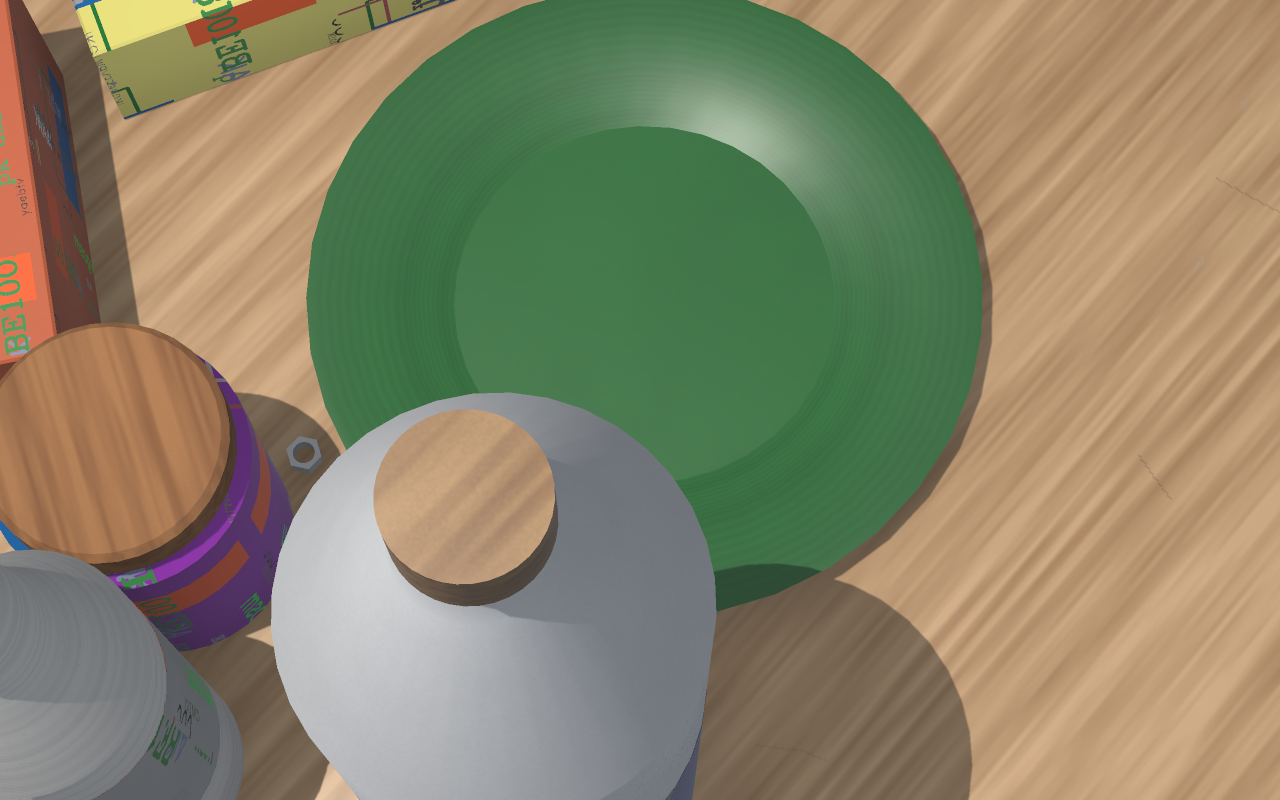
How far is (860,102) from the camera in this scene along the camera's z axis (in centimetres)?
72.8

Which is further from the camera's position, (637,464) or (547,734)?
(637,464)

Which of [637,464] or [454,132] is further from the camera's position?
[454,132]

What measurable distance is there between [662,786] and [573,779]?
0.206 ft

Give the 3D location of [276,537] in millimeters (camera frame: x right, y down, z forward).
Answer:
(-105, 40, 663)

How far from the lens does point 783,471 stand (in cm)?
69.5

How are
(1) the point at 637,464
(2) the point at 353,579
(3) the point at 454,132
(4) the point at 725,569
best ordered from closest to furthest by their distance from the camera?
1. (2) the point at 353,579
2. (1) the point at 637,464
3. (4) the point at 725,569
4. (3) the point at 454,132

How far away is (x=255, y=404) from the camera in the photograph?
0.71 metres

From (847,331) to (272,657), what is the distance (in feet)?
0.66

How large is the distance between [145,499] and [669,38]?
0.800ft

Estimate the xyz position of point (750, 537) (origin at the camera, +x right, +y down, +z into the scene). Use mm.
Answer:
(33, 41, 685)

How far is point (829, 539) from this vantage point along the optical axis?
682 millimetres

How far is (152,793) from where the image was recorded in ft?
1.93

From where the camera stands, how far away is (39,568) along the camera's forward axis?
1.730 feet

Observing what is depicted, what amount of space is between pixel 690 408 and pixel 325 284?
11.9cm

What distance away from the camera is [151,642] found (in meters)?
0.56

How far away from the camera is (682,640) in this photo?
440 mm
